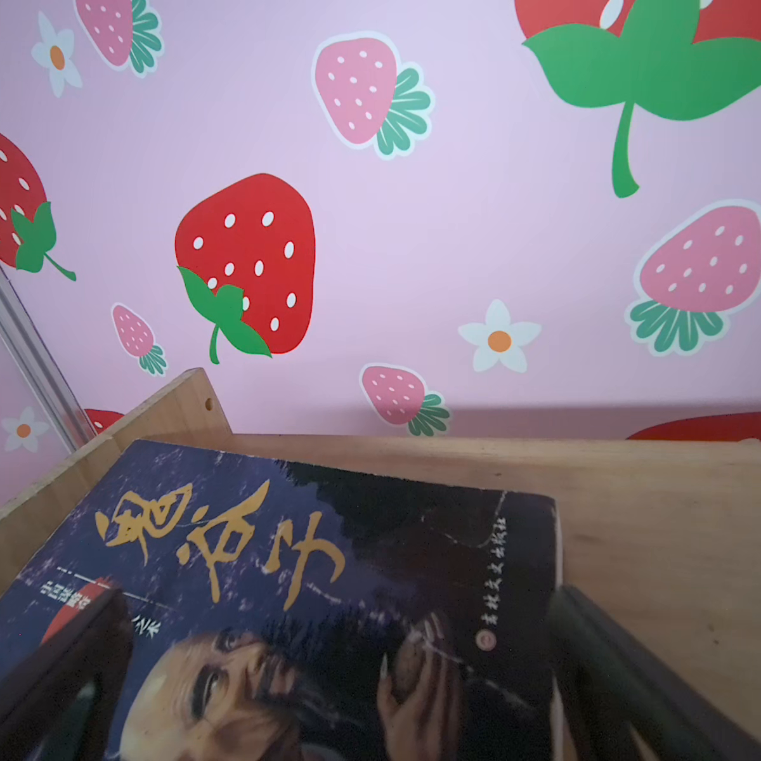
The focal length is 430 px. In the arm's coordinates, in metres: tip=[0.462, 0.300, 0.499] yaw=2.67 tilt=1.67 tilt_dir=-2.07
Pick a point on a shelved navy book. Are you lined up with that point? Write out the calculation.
Shelved navy book: at (340, 600)
Where the gripper would land if lowered straight down: (385, 740)
Gap right in the picture ≈ -0.010 m
Gap up in the picture ≈ 0.034 m
Picture right, in the arm's axes = (cos(yaw), sin(yaw)) = (cos(2.67), sin(2.67)) = (-0.891, 0.454)
Picture up, in the arm's axes = (-sin(yaw), cos(yaw)) = (-0.454, -0.891)
Move = gap right * picture right + gap up * picture up = -0.010 * (-0.891, 0.454) + 0.034 * (-0.454, -0.891) = (-0.007, -0.035) m
Goal = tip + move = (0.462, 0.300) + (-0.007, -0.035) = (0.455, 0.265) m
Distance to move = sqrt((-0.007)^2 + (-0.035)^2) = 0.036 m
Lined up (within 0.02 m)? 0.036 >= 0.02, so no
